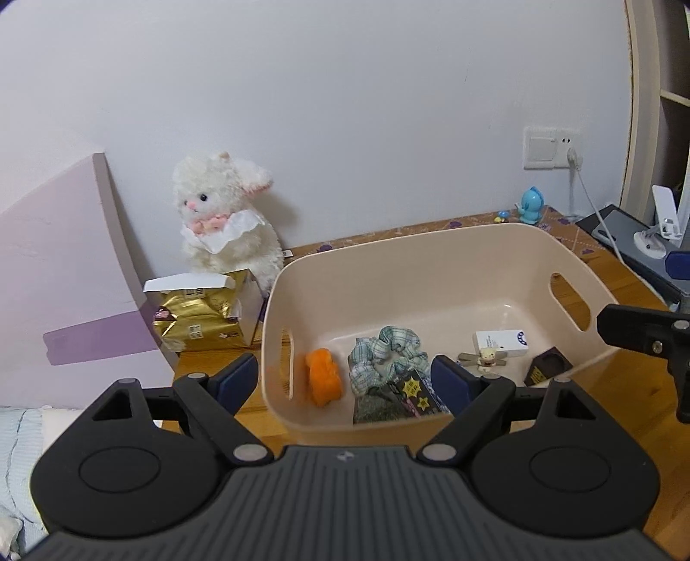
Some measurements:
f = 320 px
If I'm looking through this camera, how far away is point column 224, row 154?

41.1cm

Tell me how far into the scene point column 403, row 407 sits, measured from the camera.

26.6cm

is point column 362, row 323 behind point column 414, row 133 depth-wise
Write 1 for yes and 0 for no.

0

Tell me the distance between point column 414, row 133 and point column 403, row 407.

43.6cm

